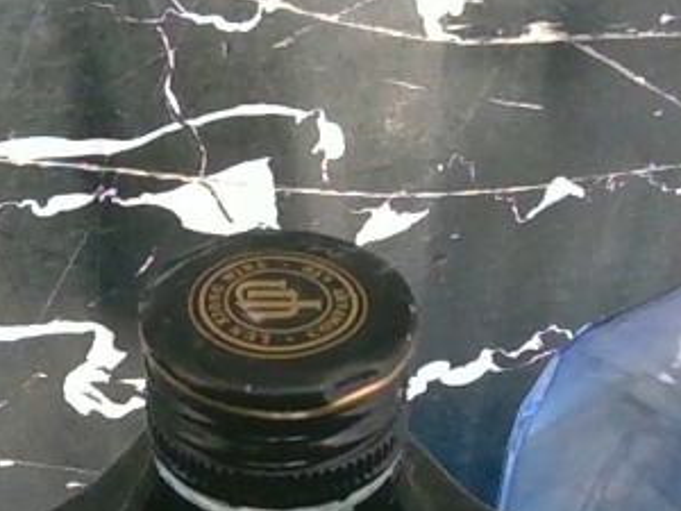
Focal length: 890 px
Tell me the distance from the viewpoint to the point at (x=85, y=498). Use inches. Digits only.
3.9

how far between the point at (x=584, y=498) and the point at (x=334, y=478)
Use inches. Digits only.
2.7

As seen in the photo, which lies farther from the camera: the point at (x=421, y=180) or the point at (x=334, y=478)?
point at (x=421, y=180)

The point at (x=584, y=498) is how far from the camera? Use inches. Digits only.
5.9

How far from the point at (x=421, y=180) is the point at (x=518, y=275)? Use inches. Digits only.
1.2

